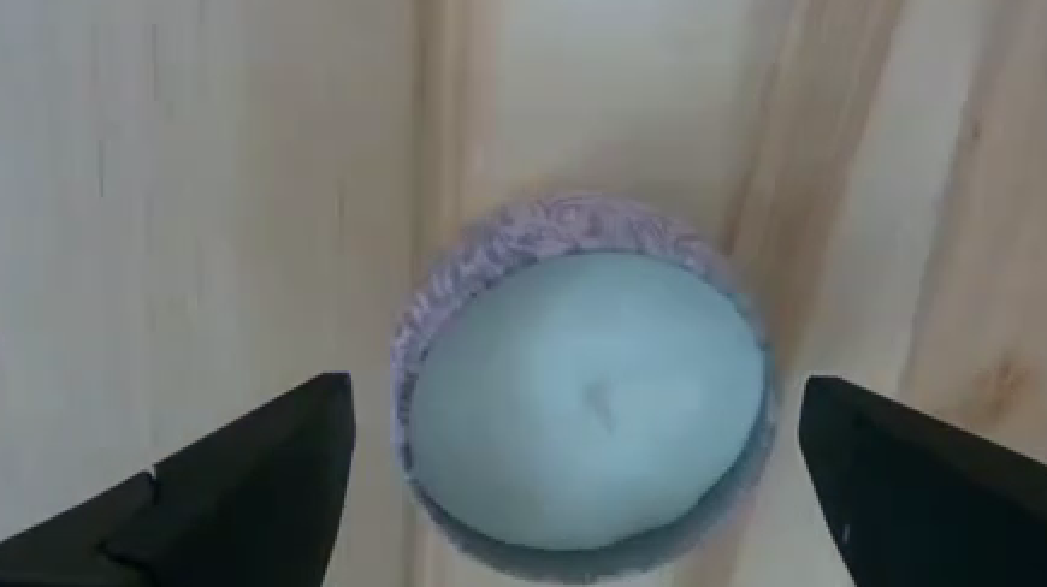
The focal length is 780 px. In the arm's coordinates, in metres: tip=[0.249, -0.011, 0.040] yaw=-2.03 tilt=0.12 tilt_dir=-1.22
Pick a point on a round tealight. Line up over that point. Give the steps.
Round tealight: at (583, 402)
Spot straight below the gripper: (585, 406)
Offset right in the picture ≈ -0.001 m
Offset up in the picture ≈ 0.003 m
Picture right, in the arm's axes = (cos(yaw), sin(yaw)) = (cos(-2.03), sin(-2.03)) = (-0.443, -0.896)
Picture up, in the arm's axes = (-sin(yaw), cos(yaw)) = (0.896, -0.443)
Move = offset right × picture right + offset up × picture up = -0.001 × (-0.443, -0.896) + 0.003 × (0.896, -0.443) = (0.003, 0.000) m
New position = tip + move = (0.249, -0.011) + (0.003, 0.000) = (0.252, -0.011) m
Length of the move = √(0.003² + 0.000²) = 0.003 m
Lined up to begin with (within 0.02 m)? 0.003 < 0.02, so yes
